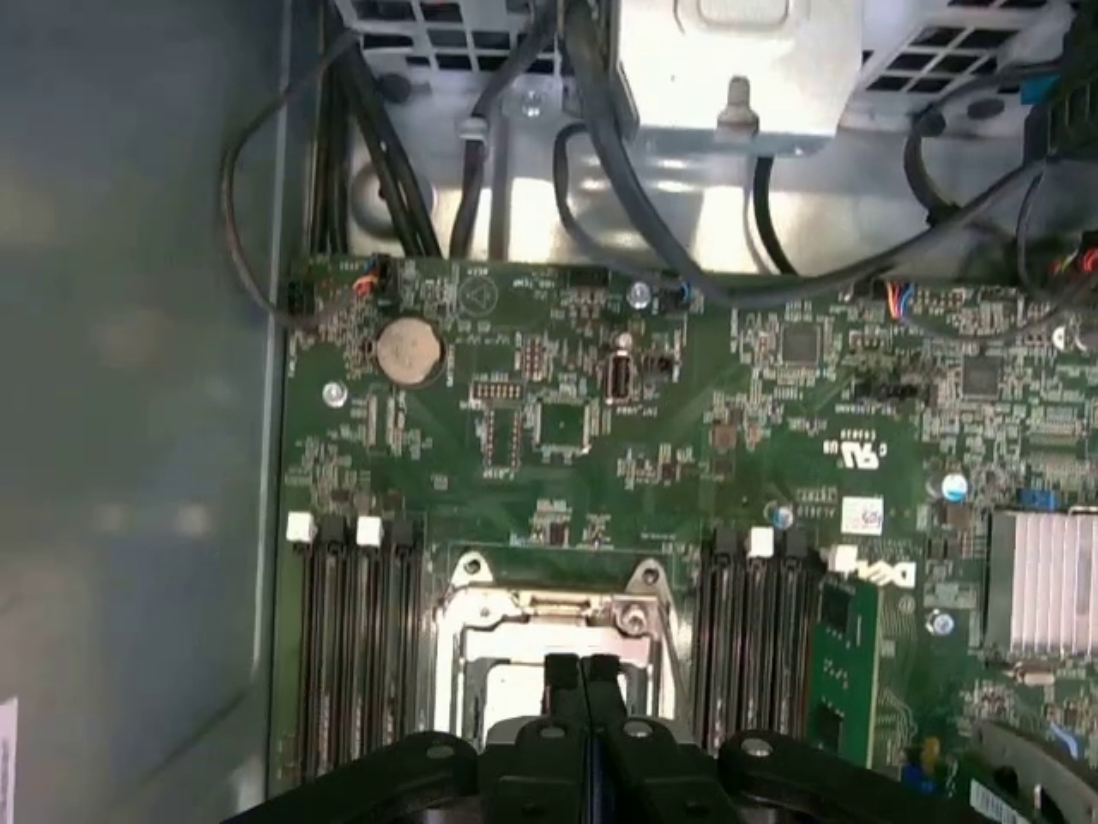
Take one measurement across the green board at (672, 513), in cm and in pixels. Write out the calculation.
Physical span ≈ 22.4 cm
Endpoints: (282, 472), (985, 547)
Apparent span = √((985 - 282)² + (547 - 472)²) = 707 px
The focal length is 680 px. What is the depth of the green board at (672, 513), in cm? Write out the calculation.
Depth = focal length · physical span / apparent span = 680 · 22.4 / 707 = 21.5 cm
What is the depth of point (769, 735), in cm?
11.0
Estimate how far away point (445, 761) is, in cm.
10.2
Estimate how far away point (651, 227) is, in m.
0.165
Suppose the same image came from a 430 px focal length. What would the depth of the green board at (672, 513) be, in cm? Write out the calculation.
Depth = focal length · physical span / apparent span = 430 · 22.4 / 707 = 13.6 cm
